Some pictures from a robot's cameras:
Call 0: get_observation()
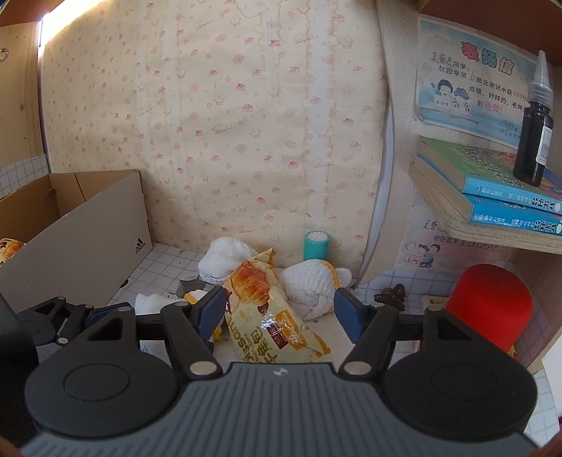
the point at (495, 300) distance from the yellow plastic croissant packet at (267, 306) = 17.0 cm
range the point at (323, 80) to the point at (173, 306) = 21.0 cm
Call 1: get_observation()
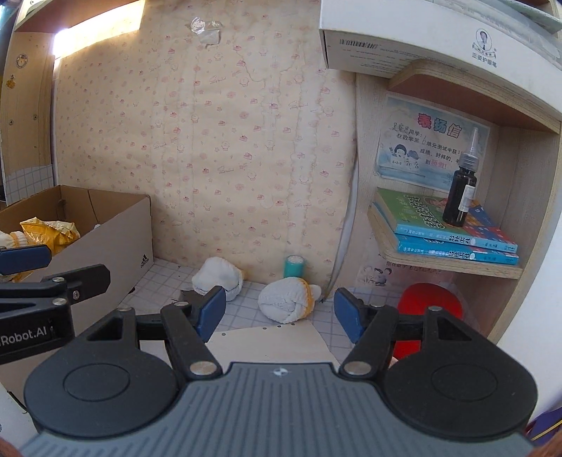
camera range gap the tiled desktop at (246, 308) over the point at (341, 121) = 5.7 cm
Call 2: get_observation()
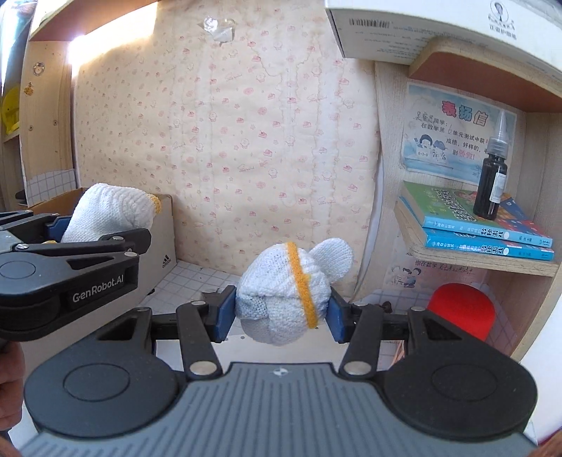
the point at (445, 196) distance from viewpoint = 21.3 cm
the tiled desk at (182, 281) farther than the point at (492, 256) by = 21.6 cm
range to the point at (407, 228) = 19.0 cm
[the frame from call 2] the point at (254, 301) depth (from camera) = 11.8 cm
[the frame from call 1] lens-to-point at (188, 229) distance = 37.6 cm
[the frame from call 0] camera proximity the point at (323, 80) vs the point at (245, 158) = The point at (323, 80)
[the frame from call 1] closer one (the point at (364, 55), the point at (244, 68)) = The point at (364, 55)
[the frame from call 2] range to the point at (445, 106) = 21.1 cm
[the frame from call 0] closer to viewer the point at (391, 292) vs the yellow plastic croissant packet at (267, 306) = The yellow plastic croissant packet at (267, 306)
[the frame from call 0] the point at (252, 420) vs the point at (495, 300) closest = The point at (252, 420)
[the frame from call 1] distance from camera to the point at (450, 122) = 23.5 cm
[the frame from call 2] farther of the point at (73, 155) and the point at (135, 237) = The point at (73, 155)
